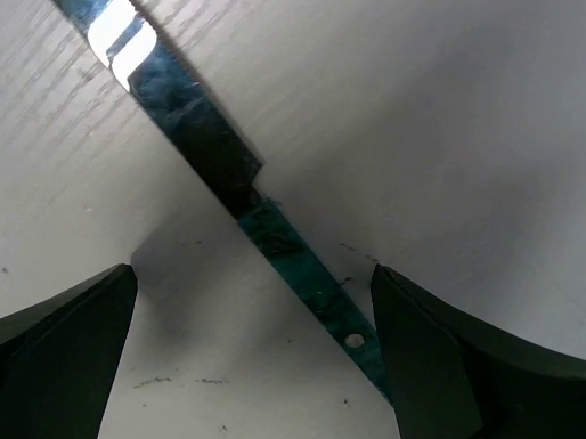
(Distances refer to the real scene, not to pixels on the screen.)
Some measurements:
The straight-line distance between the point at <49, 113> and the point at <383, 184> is 102 mm.
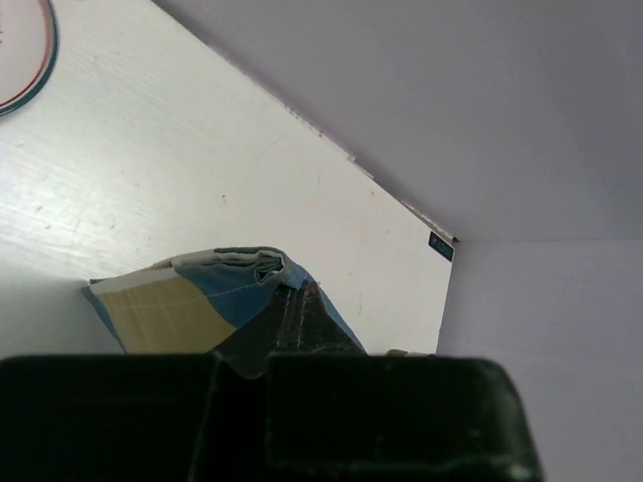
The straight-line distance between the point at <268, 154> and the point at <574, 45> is 373 mm.
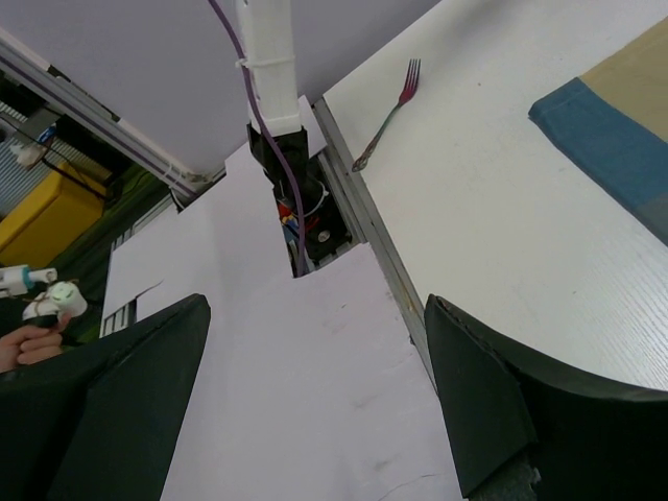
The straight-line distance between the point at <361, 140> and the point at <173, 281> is 442 mm.
